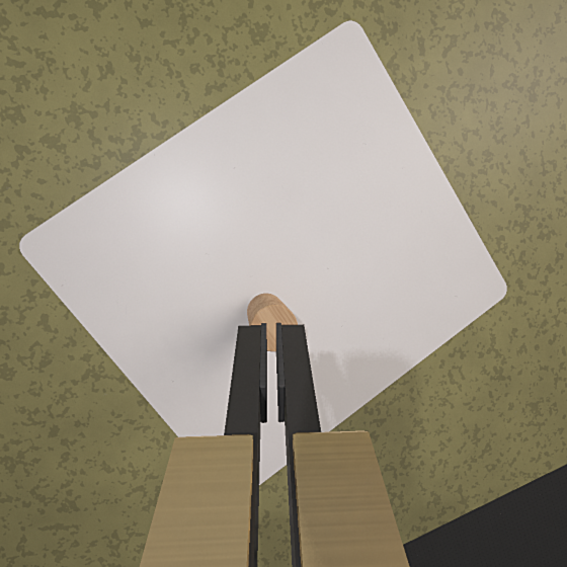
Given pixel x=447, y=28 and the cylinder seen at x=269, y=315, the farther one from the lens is pixel x=447, y=28.
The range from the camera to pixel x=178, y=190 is 29.1 centimetres.
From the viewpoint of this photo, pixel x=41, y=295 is 28.2 centimetres away.
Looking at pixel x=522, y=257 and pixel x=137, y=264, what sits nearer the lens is pixel x=137, y=264.
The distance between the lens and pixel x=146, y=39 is 27.5 centimetres.
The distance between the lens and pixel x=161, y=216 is 29.1 centimetres.
